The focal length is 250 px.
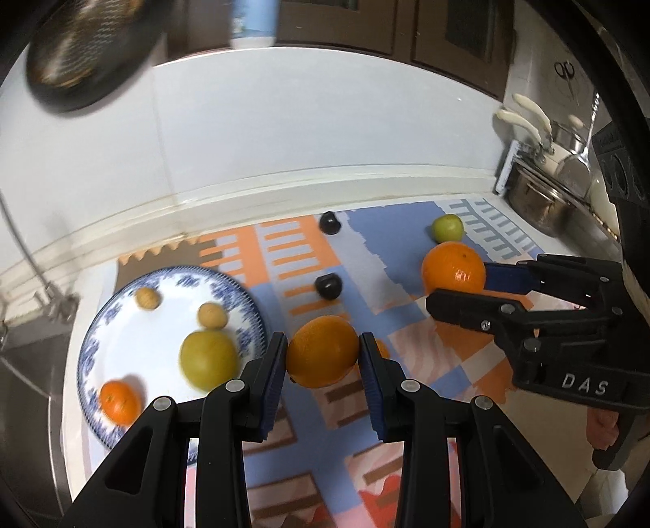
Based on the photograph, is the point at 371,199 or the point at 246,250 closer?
the point at 246,250

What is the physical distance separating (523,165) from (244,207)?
612mm

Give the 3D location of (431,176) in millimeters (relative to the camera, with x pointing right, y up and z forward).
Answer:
(212, 193, 420)

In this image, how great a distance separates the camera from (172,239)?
1.005ft

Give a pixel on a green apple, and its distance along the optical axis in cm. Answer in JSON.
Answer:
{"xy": [447, 228], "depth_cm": 30.6}

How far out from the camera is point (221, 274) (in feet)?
0.83

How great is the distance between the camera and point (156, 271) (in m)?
0.25

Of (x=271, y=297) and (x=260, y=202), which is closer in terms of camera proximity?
(x=271, y=297)

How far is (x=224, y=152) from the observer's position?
10.99 inches

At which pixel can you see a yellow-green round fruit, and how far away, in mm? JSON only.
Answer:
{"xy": [209, 358], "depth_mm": 157}

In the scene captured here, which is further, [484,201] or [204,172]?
[484,201]

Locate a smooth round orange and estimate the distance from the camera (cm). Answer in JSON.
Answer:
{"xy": [322, 351], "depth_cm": 10.6}

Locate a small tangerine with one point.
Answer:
(120, 399)

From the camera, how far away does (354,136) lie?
33.1 cm

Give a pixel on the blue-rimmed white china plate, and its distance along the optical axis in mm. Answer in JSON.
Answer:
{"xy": [240, 293], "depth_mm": 237}

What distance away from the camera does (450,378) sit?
195 millimetres

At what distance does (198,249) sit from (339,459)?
0.28 metres

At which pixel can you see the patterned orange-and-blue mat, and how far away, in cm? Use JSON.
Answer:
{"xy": [365, 252], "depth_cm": 31.1}

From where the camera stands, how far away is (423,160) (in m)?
0.41

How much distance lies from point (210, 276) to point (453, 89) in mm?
490

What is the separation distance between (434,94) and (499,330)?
412 mm

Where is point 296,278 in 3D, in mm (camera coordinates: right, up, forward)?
(-27, -2, 274)

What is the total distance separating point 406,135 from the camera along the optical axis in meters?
0.35
